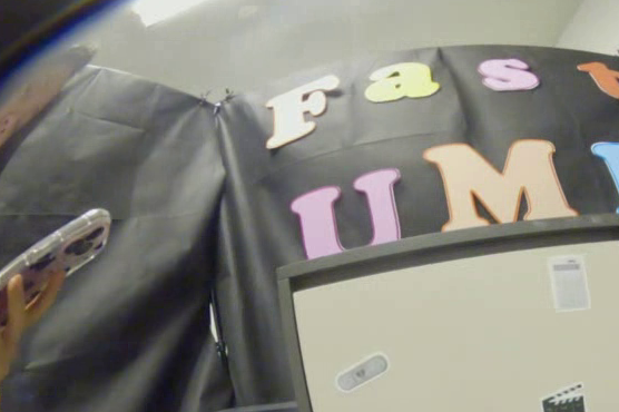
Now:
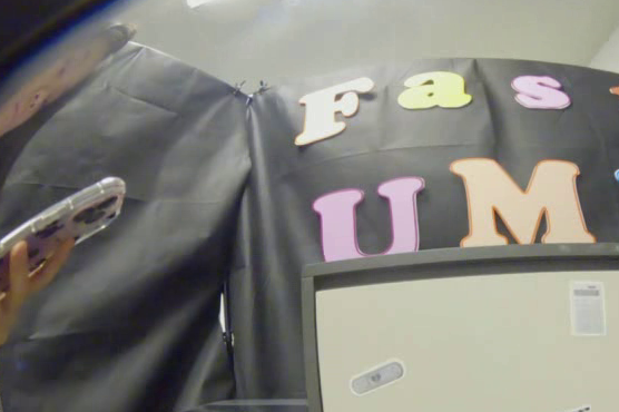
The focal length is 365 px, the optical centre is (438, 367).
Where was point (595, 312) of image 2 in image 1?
[577, 286]
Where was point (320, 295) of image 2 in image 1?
[297, 296]
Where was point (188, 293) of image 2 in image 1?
[177, 307]
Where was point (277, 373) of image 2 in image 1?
[273, 378]
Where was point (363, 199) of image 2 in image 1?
[340, 196]
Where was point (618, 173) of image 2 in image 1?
[594, 147]
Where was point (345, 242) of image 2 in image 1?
[327, 240]
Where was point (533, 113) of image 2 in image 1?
[503, 95]
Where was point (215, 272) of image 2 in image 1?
[201, 283]
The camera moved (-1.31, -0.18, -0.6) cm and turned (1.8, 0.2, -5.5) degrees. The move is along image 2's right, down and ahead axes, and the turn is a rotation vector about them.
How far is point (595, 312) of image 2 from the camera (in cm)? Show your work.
Same point in image 1: (577, 286)
Lens distortion: too large to triangulate
Depth by eye ≈ 27.5 cm
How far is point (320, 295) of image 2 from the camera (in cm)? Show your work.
Same point in image 1: (297, 296)
Lens distortion: too large to triangulate
Depth by eye ≈ 29.3 cm
